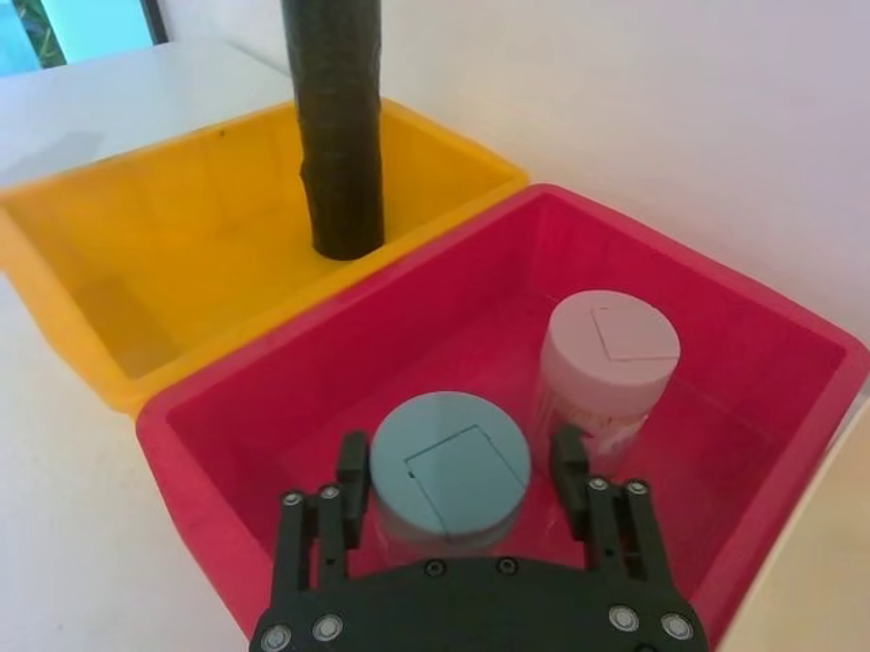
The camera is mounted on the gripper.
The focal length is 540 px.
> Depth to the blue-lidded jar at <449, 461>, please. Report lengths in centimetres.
16.3 centimetres
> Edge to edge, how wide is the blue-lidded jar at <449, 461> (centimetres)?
5.0 centimetres
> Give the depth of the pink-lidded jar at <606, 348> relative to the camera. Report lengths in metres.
0.202 metres
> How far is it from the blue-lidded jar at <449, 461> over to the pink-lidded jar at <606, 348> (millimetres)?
79 millimetres
